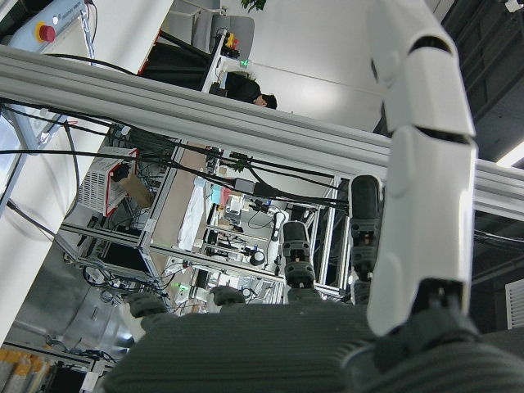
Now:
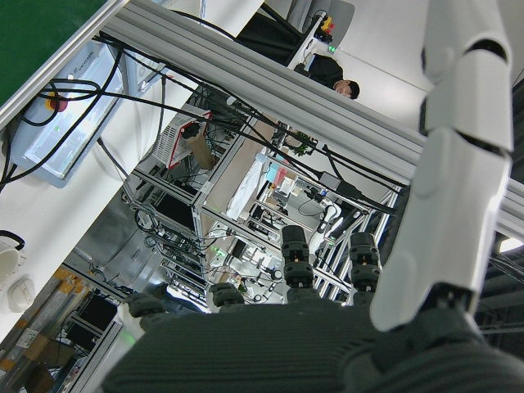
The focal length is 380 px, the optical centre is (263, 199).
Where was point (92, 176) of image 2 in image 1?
[14, 243]
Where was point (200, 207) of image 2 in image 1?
[147, 247]
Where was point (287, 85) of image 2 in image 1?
[179, 103]
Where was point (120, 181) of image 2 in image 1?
[48, 241]
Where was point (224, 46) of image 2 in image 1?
[106, 78]
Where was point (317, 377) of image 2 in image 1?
on the gripper
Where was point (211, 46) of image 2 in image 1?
[92, 80]
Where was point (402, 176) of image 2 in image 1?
[312, 165]
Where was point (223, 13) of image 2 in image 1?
[118, 48]
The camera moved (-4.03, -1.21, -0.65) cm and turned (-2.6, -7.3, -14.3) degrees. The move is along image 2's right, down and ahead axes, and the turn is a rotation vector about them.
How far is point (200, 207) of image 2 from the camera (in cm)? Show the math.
Same point in image 1: (147, 247)
Lens distortion: small
Corrected for the turn = (147, 247) rotated by (2.6, 7.3, 14.3) degrees = (192, 205)
Parallax in x = 192 - 200 = -8 px, too small to triangulate
Depth by eye ≈ 226.3 cm
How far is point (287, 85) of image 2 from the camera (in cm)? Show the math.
Same point in image 1: (179, 103)
Lens distortion: small
Corrected for the turn = (179, 103) rotated by (2.6, 7.3, 14.3) degrees = (256, 74)
Parallax in x = 256 - 287 = -31 px
Pixels from centre = 256 - 263 = -7 px
Depth = (focal length * move right - pixels from centre * move ahead) / parallax = (380 * (-4.03) - (-7) * (-0.65)) / (-31) = (-1531.4 - 4.55) / (-31) = -1535.95 / (-31) = 49.5 cm
